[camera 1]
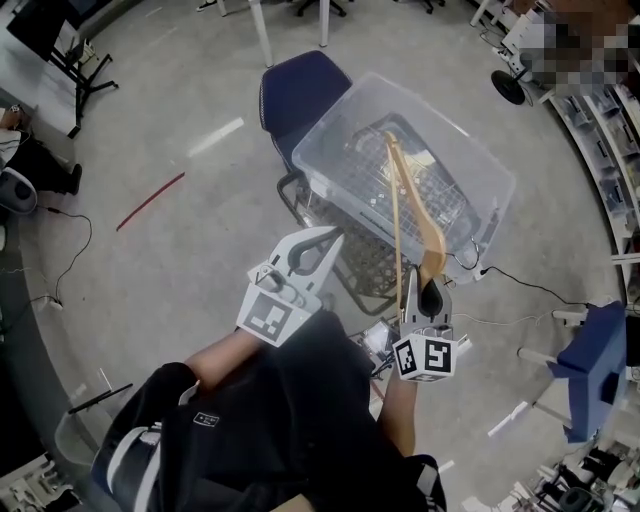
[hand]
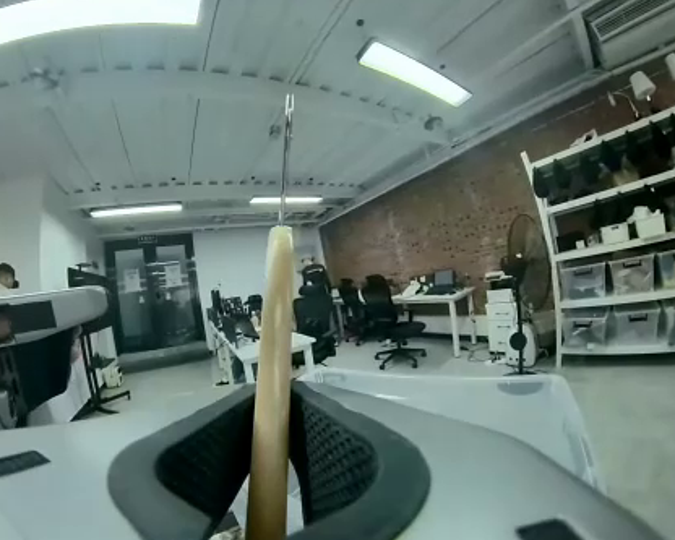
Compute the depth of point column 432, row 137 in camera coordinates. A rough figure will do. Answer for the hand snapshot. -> The depth of point column 432, row 137 is 10 feet.
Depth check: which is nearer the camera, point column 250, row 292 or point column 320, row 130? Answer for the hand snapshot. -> Checking point column 250, row 292 against point column 320, row 130, the one with less depth is point column 320, row 130.
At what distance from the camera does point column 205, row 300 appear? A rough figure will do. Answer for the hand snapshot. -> Point column 205, row 300 has a depth from the camera of 15 feet.
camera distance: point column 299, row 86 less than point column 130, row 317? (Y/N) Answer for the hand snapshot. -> Y
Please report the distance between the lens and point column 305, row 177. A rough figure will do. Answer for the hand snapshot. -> Point column 305, row 177 has a depth from the camera of 13 feet.
